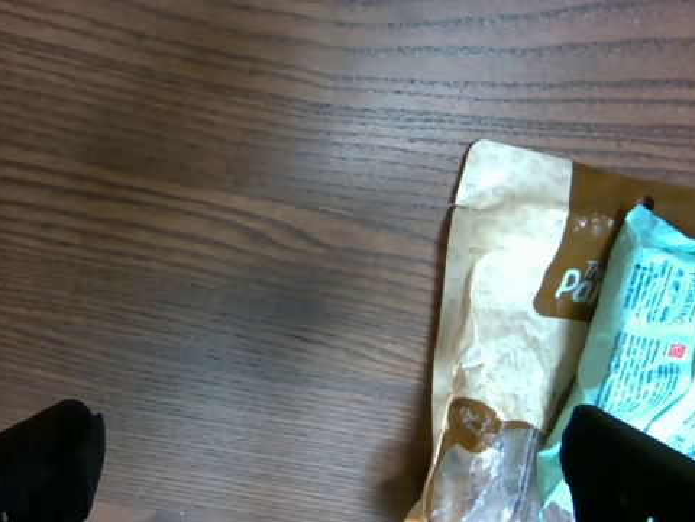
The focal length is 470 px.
[request] Which side would I find the tan PanTree pouch on relative to my fingers, left or right? Answer in a sentence.
[reply] With respect to the fingers, the tan PanTree pouch is located on the right.
[request] Distance from the jaw tips to the tan PanTree pouch along the approach axis? Answer in a sentence.
[reply] Looking down the gripper's axis, the fingertips are behind the tan PanTree pouch by 11 centimetres.
